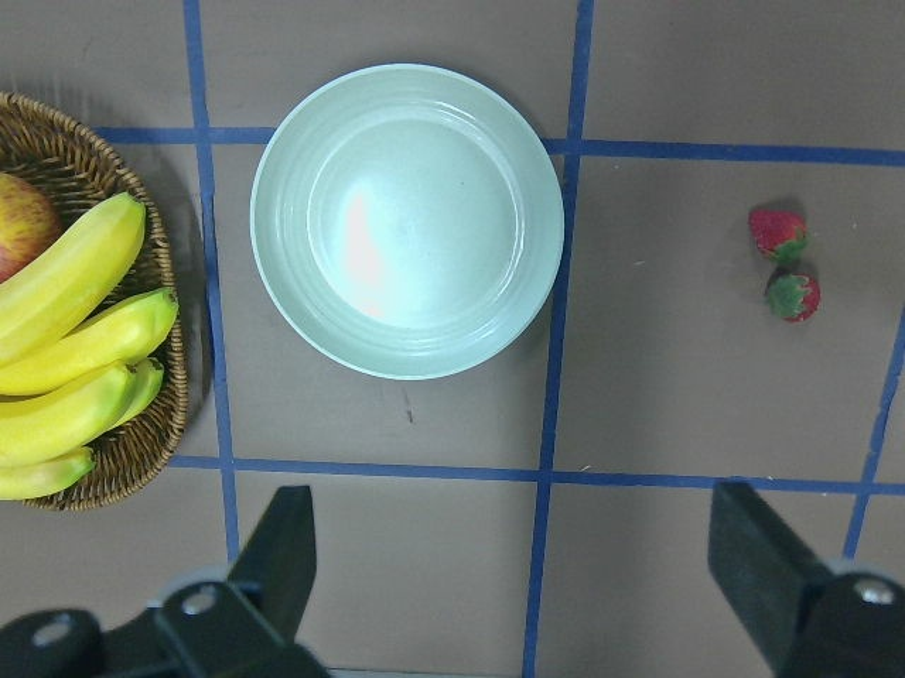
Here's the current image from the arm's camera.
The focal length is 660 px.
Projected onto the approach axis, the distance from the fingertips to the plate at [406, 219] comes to 29 cm.
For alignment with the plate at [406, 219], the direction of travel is left.
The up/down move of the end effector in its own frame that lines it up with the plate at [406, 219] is 6 cm up.
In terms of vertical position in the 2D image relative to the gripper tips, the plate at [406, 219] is further up.
